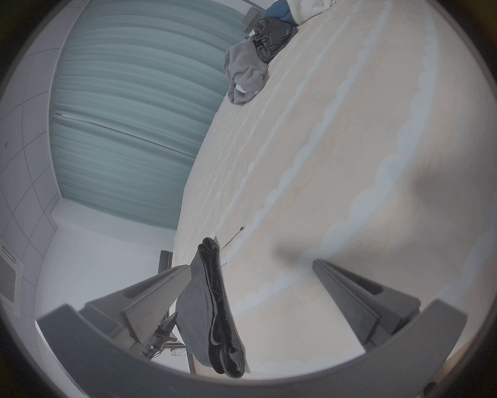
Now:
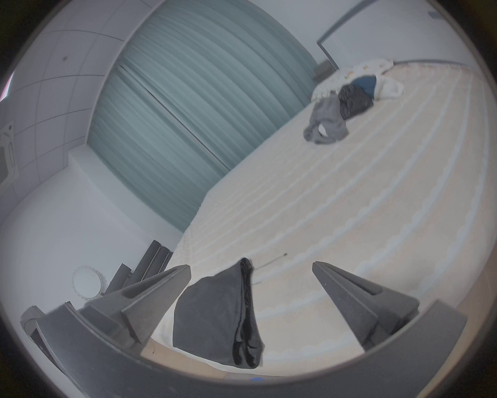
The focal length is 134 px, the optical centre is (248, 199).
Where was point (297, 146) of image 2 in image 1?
[230, 115]
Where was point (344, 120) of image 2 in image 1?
[265, 63]
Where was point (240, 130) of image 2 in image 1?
[190, 114]
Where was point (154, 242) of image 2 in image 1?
[163, 251]
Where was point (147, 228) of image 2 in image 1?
[151, 243]
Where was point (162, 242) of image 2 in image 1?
[169, 249]
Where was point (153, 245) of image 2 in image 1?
[163, 255]
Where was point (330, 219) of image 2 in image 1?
[241, 211]
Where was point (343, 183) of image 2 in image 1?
[255, 154]
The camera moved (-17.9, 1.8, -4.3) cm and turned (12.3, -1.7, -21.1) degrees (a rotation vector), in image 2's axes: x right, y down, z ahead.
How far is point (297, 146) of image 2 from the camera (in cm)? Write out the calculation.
Match in image 1: (230, 115)
Lens distortion: too large to triangulate
Estimated depth ≈ 57.6 cm
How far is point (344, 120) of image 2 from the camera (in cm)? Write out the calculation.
Match in image 1: (265, 63)
Lens distortion: too large to triangulate
Estimated depth ≈ 40.5 cm
